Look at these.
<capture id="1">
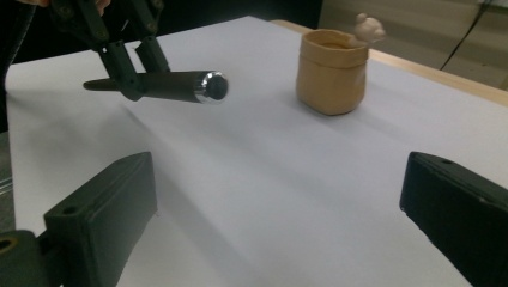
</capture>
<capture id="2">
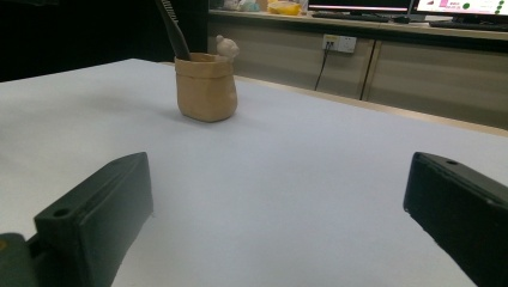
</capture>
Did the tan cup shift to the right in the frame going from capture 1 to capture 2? no
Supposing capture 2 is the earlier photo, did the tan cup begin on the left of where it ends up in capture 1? yes
